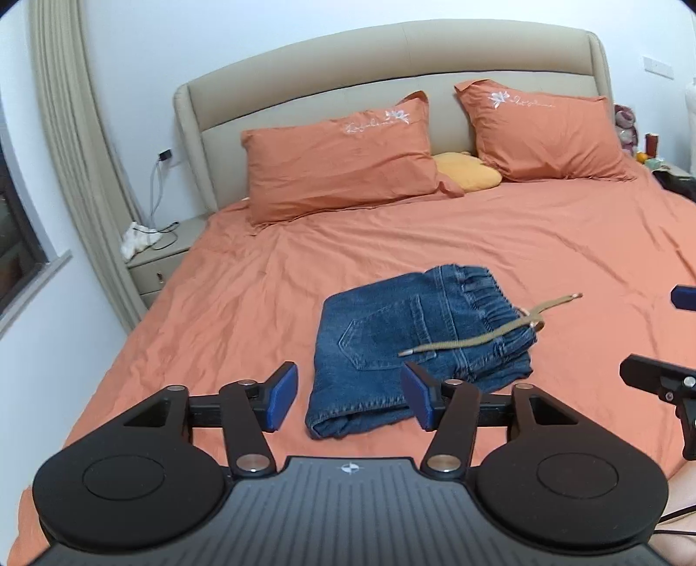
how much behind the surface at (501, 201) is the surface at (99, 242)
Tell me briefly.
My estimate is 28.0 centimetres.

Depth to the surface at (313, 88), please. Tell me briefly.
Around 106.2 centimetres.

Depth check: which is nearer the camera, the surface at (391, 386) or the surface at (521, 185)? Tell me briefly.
It's the surface at (391, 386).

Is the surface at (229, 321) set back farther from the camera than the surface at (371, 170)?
no

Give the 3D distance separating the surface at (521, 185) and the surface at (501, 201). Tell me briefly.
About 17.0 centimetres apart.

